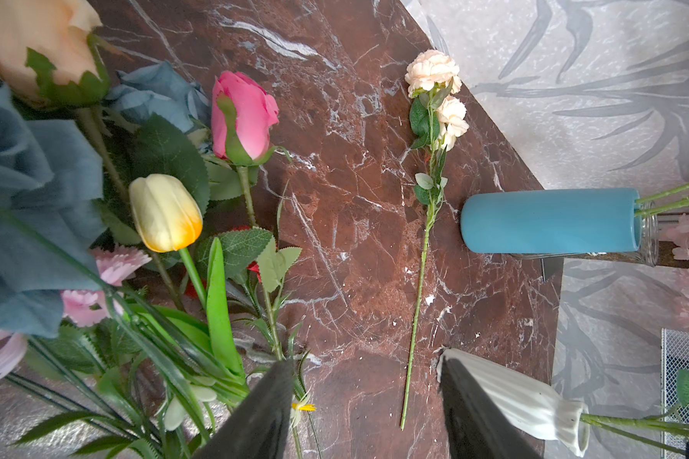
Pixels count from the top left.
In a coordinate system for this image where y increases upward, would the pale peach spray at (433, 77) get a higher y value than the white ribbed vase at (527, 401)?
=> Yes.
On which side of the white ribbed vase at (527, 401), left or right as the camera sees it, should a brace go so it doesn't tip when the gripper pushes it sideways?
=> Right.
